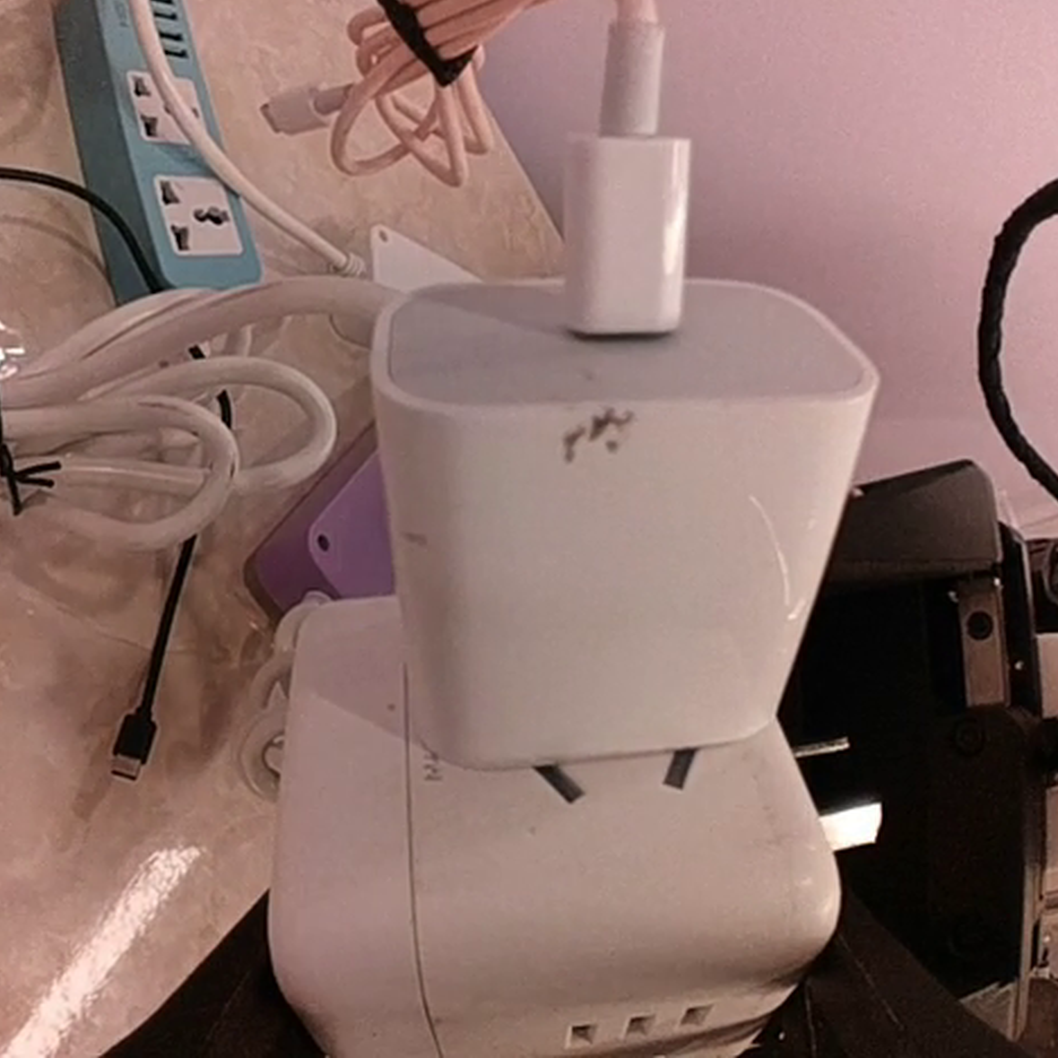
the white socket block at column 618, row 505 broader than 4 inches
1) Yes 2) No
2

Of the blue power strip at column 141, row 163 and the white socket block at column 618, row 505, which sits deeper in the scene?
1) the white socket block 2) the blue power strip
2

